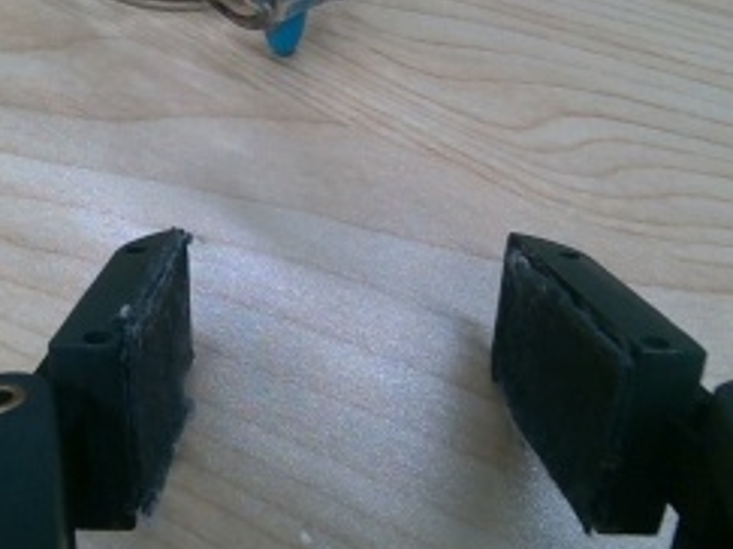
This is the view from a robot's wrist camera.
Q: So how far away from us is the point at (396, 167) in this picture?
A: Its depth is about 129 millimeters.
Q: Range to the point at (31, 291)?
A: It's about 108 millimeters away.
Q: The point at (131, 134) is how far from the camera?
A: Somewhere near 127 millimeters.
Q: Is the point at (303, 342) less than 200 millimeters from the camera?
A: yes
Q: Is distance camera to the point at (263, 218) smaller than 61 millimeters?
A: no
